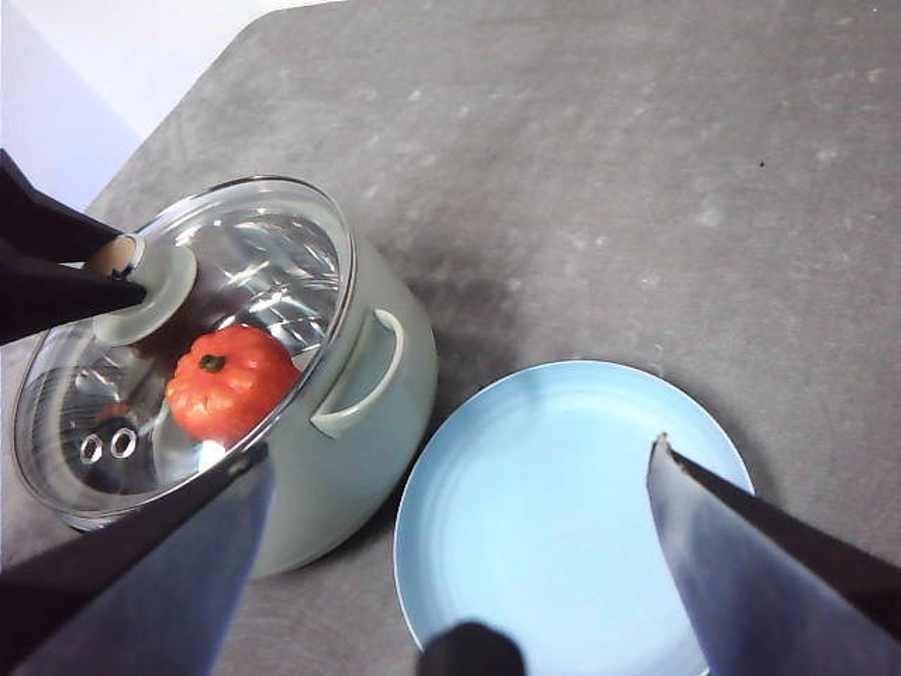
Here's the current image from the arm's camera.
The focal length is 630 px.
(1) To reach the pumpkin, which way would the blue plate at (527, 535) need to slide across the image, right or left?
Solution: left
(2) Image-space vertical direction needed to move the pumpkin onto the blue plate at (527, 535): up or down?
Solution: down
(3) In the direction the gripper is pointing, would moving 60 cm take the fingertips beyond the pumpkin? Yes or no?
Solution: yes
